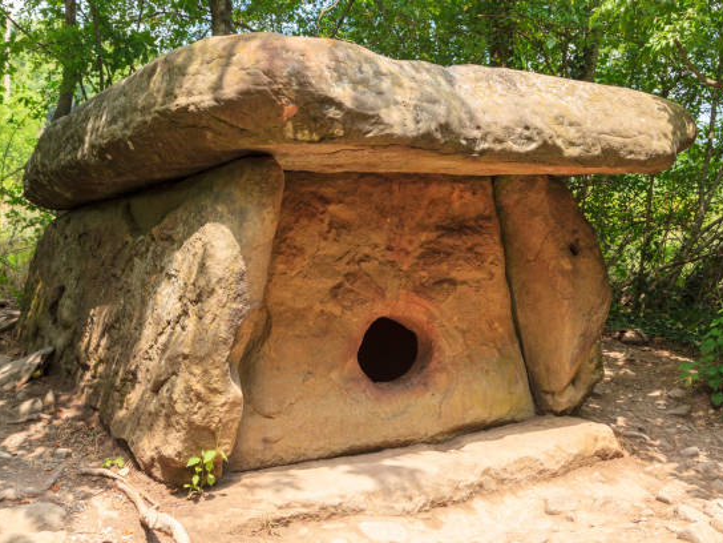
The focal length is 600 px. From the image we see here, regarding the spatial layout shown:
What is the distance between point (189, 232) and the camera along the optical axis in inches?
121

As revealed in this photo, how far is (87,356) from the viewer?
3.79 meters

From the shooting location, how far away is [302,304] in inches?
138

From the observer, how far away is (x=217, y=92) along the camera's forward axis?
2458 mm

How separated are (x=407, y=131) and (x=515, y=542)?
1.99 metres

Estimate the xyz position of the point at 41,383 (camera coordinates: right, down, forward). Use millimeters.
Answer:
(-2109, 741, 3923)

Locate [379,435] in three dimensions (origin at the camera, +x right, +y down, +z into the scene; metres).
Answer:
(0.10, 0.96, 3.47)

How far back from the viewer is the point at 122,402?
3265 mm

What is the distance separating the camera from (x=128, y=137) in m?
2.92

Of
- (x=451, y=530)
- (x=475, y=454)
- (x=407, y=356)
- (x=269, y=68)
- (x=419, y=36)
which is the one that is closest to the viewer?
(x=269, y=68)

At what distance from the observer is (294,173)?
3.48 m

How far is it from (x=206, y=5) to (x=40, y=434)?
5196 millimetres

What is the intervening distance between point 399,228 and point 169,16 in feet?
15.5

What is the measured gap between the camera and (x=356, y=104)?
2541 mm

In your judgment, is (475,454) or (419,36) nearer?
(475,454)

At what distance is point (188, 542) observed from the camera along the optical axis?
2.40 metres

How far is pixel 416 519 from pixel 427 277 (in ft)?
4.94

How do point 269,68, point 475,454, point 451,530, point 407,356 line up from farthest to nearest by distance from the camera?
point 407,356 → point 475,454 → point 451,530 → point 269,68

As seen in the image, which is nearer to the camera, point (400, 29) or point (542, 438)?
point (542, 438)

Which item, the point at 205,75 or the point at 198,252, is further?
the point at 198,252

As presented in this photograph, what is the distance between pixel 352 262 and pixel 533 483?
1640 millimetres

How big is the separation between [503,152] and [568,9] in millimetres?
3296

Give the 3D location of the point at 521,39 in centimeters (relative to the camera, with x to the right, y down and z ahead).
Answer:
(177, -257, 659)
